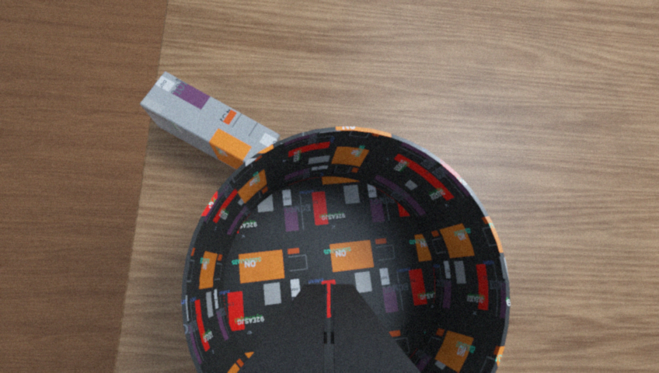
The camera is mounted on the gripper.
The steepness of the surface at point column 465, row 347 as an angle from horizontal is 89 deg.
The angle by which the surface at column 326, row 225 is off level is 0 deg.
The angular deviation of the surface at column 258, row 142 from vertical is 90 deg.
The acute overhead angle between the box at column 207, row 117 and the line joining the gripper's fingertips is 28 deg.
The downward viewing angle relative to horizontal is 75 deg.
